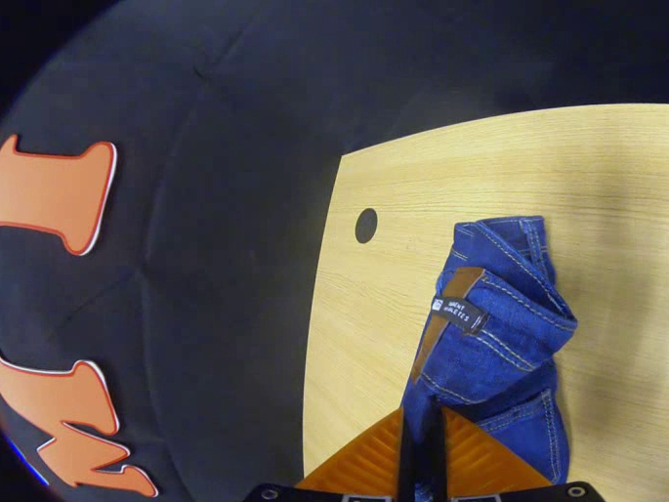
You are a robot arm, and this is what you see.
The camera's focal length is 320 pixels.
- Is the surface at (659, 209) nearer the camera than the surface at (226, 318) is? (Y/N)
= Y
- What depth would a depth sensor at the camera report for the jeans at pixel (499, 352)? (Unit: centimetres) Roughly is fine. Just the number.
= 12
- Estimate the distance between the camera and the surface at (181, 355). (Unit: centimetres) Roughly is fine. Just the number.
= 41
- Camera distance of the surface at (540, 59)? (Unit: centimetres) Roughly is fine. Just the number.
= 43
- How far off is the surface at (270, 434) from whoever took this picture? (Unit: centimetres) Roughly is fine. Just the number.
= 51
- Work out how far the surface at (270, 434) is from the jeans at pixel (499, 352). (Unit: centimetres) Roughly is fine. Just the number.
= 57
- Range to the surface at (503, 77)? (Unit: centimetres) Roughly is fine. Just the number.
= 48
